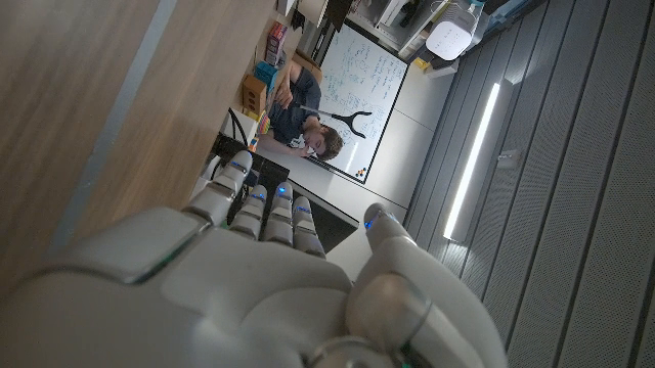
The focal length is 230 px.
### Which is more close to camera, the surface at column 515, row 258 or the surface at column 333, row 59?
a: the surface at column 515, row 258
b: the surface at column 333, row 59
a

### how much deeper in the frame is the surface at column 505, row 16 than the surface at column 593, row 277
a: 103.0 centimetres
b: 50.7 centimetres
a

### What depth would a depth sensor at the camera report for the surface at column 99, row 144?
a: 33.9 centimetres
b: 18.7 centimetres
b

